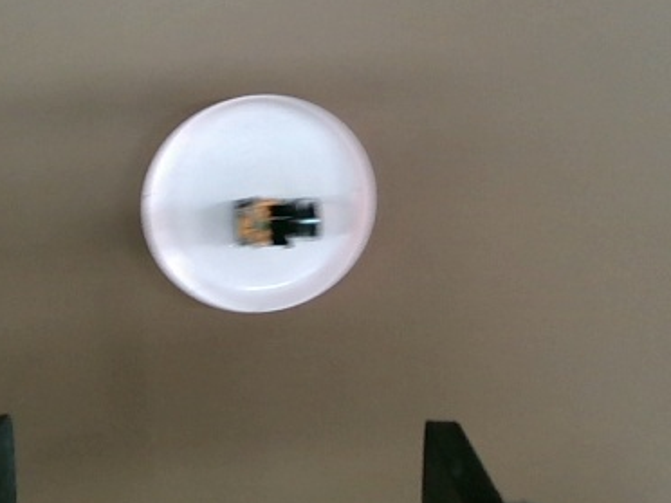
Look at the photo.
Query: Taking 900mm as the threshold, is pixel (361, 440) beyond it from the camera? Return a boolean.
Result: false
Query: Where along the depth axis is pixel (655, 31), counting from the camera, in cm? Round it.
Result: Roughly 60cm.
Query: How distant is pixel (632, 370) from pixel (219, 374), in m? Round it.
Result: About 0.40m.
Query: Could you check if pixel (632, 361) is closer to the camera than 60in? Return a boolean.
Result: true
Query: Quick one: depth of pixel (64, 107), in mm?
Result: Pixel (64, 107) sits about 521mm away.
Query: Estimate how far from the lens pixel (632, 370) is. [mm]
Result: Roughly 722mm.
